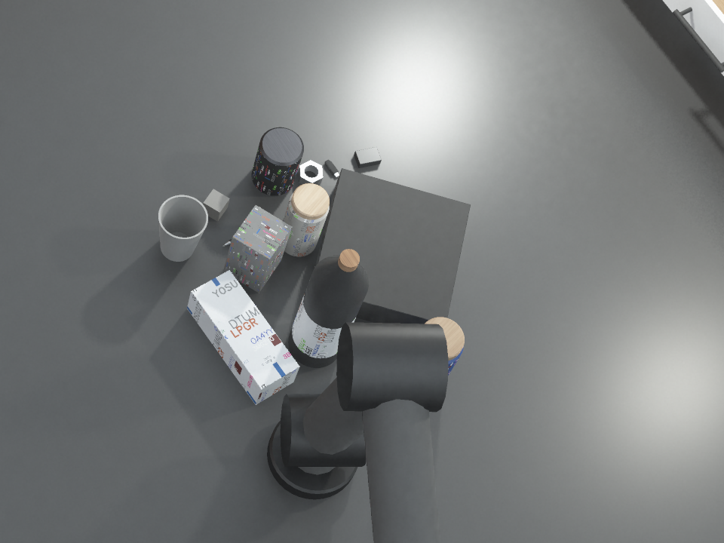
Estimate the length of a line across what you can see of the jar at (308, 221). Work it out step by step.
Real size ≈ 6.3 cm
Opposite edges: (285, 213), (322, 226)
Size in the image = √((322 - 285)² + (226 - 213)²) = 39 px
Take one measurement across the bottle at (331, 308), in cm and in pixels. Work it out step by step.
Real size ≈ 8.5 cm
Opposite edges: (304, 296), (355, 319)
Size in the image = √((355 - 304)² + (319 - 296)²) = 56 px
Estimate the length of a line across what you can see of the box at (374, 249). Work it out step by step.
Real size ≈ 22.7 cm
Opposite edges: (323, 236), (456, 270)
Size in the image = √((456 - 323)² + (270 - 236)²) = 137 px
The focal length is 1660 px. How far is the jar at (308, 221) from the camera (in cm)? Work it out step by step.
Depth = focal length · real size / size in the image = 1660 · 6.3 / 39 = 268.2 cm
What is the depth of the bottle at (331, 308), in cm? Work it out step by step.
Depth = focal length · real size / size in the image = 1660 · 8.5 / 56 = 252.0 cm
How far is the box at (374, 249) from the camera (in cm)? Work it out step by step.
Depth = focal length · real size / size in the image = 1660 · 22.7 / 137 = 275.1 cm
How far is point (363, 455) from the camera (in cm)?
248.7
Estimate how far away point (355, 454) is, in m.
2.48
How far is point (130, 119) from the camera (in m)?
2.83
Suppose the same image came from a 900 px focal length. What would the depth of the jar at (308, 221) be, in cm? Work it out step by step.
Depth = focal length · real size / size in the image = 900 · 6.3 / 39 = 145.4 cm
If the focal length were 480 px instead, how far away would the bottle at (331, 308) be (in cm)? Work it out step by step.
Depth = focal length · real size / size in the image = 480 · 8.5 / 56 = 72.9 cm
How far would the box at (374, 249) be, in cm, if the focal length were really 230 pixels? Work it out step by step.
Depth = focal length · real size / size in the image = 230 · 22.7 / 137 = 38.1 cm
